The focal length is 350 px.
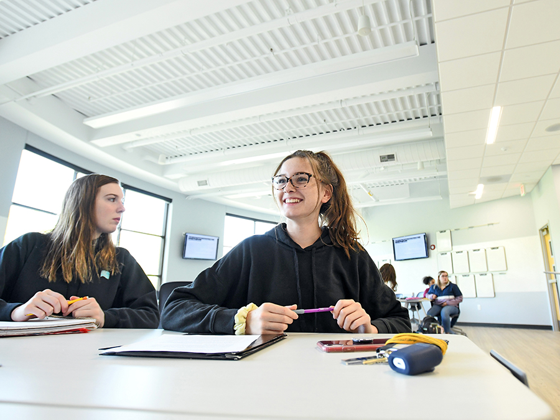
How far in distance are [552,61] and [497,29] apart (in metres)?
0.80

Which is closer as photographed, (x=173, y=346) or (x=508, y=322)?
(x=173, y=346)

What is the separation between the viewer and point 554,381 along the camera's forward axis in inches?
121

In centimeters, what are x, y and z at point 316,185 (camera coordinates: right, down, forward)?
(16, -10, 149)

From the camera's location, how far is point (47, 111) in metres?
5.46

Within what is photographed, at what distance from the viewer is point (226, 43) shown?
13.8ft

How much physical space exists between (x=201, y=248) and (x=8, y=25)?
606 cm

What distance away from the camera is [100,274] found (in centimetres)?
168

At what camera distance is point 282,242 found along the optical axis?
145 centimetres

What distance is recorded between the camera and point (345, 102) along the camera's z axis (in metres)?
5.10

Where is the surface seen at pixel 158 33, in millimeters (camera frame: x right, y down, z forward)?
(-1394, -2029, 4137)

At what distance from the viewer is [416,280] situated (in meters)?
9.60

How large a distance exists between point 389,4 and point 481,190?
5.24 metres

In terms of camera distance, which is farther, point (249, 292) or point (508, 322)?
point (508, 322)

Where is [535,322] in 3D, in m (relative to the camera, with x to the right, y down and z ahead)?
(5.64, 2.47, 7.52)

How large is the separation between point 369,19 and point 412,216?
7.49m

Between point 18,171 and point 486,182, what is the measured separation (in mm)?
8244

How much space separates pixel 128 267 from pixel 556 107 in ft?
15.5

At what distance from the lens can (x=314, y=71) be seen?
163 inches

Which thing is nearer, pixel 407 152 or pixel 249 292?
pixel 249 292

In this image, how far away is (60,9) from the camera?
3849 millimetres

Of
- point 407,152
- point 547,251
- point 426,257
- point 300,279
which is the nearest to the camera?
point 300,279

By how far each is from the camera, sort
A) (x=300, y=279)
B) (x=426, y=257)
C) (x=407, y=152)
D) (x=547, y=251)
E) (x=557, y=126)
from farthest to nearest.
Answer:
1. (x=426, y=257)
2. (x=547, y=251)
3. (x=407, y=152)
4. (x=557, y=126)
5. (x=300, y=279)
